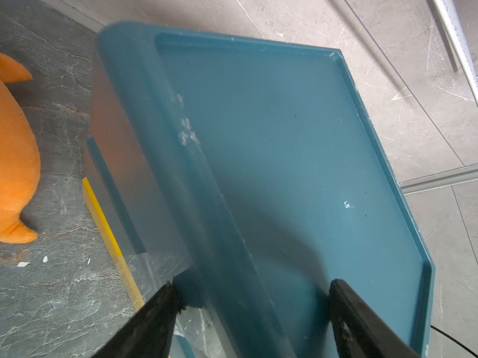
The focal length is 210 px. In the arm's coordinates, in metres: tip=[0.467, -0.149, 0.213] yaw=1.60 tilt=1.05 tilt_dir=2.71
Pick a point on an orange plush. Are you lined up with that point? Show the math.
Orange plush: at (9, 163)
Spot straight below the gripper: (252, 296)
Offset right in the image: about -0.131 m
Offset up in the image: about 0.088 m
Image right, in the arm's axes = (cos(yaw), sin(yaw)) = (cos(1.60), sin(1.60)) = (-0.029, 1.000)
Image up, in the arm's axes = (-sin(yaw), cos(yaw)) = (-1.000, -0.029)
Move = offset right * image right + offset up * image up = -0.131 * (-0.029, 1.000) + 0.088 * (-1.000, -0.029) = (-0.084, -0.134) m
Goal = tip + move = (0.467, -0.149) + (-0.084, -0.134) = (0.383, -0.283) m
Distance to move = sqrt((-0.084)^2 + (-0.134)^2) = 0.158 m
Lined up (within 0.02 m)? 0.158 >= 0.02, so no
